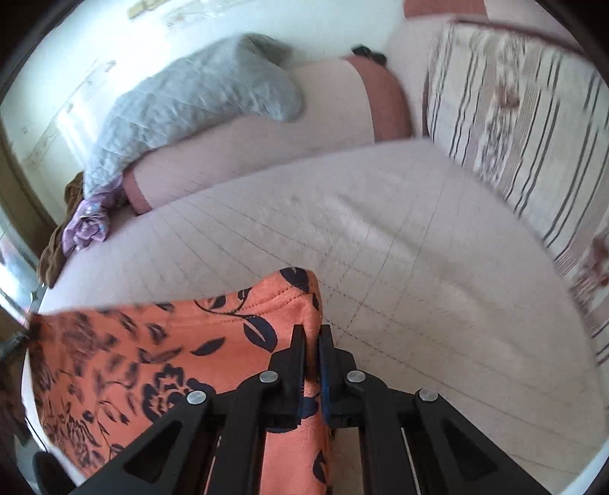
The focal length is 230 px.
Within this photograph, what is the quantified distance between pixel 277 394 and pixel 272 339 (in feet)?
0.342

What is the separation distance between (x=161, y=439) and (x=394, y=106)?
1.959ft

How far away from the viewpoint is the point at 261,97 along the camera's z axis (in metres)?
0.358

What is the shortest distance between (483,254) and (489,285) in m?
0.051

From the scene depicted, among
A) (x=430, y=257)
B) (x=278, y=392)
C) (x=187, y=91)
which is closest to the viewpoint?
(x=278, y=392)

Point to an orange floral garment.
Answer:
(160, 354)

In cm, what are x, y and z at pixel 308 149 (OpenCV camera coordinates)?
(0.7, -24.9, 45.4)

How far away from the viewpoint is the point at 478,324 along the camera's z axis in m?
0.191

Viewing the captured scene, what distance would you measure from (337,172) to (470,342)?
13.99 inches

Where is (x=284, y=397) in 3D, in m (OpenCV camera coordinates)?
(-0.007, 0.045, 0.071)

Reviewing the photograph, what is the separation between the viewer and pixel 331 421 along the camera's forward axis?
6.6 centimetres

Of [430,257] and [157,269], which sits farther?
[157,269]

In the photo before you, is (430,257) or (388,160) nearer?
(430,257)

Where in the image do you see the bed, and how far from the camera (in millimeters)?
[381,236], 291 millimeters

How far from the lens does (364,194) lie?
13.94 inches

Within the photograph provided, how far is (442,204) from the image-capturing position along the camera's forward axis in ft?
1.020

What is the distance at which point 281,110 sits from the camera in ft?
1.261

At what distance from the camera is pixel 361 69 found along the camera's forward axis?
1.284 ft

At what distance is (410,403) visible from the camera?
64 mm
